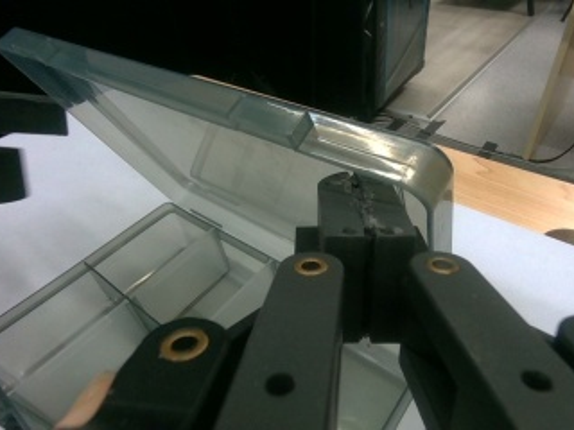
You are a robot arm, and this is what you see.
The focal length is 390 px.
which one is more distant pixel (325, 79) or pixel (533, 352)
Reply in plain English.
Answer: Pixel (325, 79) is further away.
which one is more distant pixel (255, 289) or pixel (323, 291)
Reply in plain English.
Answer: Pixel (255, 289) is further away.
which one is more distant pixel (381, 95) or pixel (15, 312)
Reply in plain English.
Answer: Pixel (381, 95) is further away.
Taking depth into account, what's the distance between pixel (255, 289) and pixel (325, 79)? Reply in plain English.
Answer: ~146.8 cm
